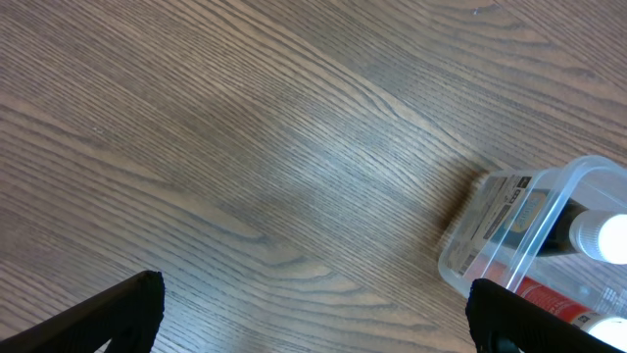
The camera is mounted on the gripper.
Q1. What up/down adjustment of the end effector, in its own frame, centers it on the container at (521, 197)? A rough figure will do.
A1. down: 0.04 m

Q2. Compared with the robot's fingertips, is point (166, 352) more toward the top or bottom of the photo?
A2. bottom

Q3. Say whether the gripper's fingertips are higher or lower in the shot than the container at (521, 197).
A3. lower

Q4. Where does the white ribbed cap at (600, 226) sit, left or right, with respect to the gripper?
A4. right

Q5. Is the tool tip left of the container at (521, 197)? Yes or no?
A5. yes

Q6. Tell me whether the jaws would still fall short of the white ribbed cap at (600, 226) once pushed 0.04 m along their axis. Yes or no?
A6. yes

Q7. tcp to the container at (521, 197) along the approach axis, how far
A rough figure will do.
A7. 0.12 m

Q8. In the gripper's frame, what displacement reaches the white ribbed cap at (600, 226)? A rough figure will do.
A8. right: 0.16 m, down: 0.03 m, forward: 0.08 m

